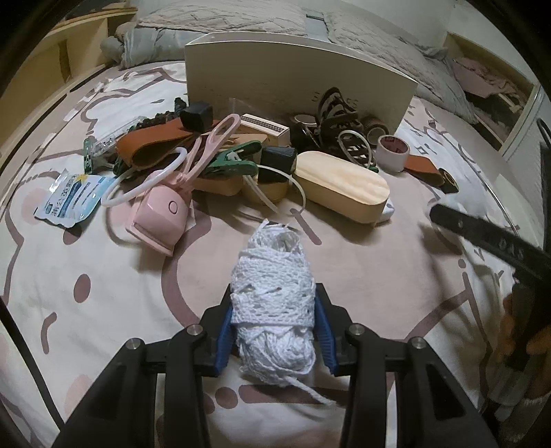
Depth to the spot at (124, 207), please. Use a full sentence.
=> Looking through the camera, the spot at (124, 207) is about 0.147 m away.
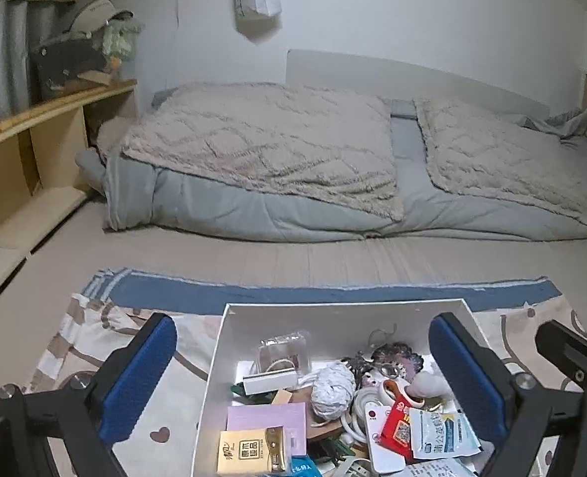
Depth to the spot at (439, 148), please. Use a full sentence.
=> Looking through the camera, the spot at (439, 148) is about 0.767 m away.
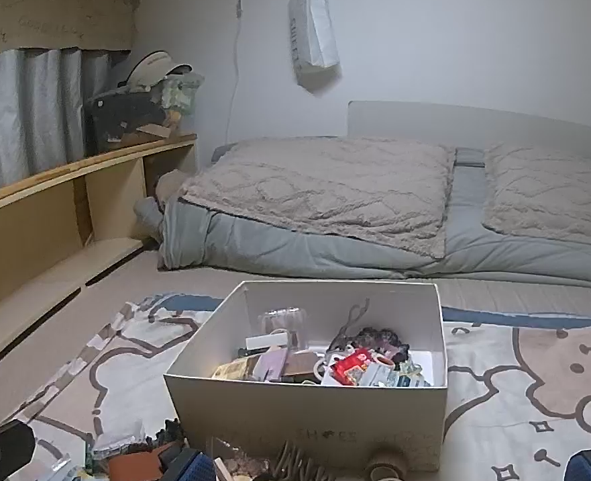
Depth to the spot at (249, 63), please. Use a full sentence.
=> Looking through the camera, the spot at (249, 63) is about 1.365 m away.
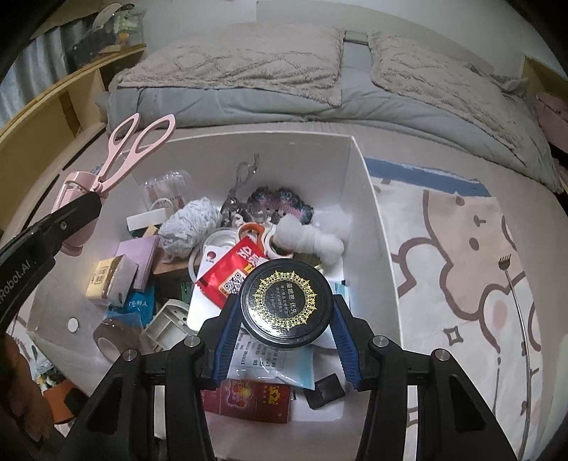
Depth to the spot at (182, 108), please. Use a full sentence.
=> Looking through the camera, the spot at (182, 108) is about 0.464 m away.
